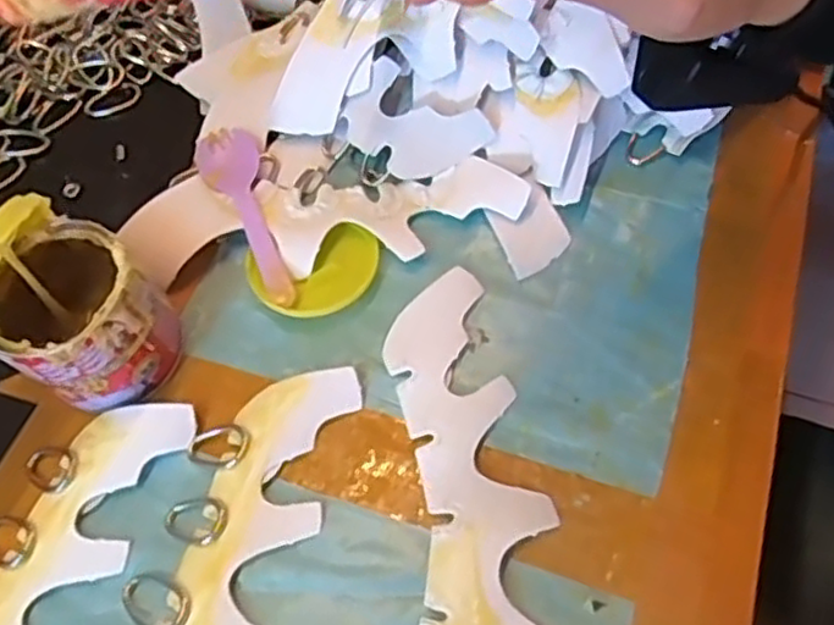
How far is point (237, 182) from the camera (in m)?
0.40
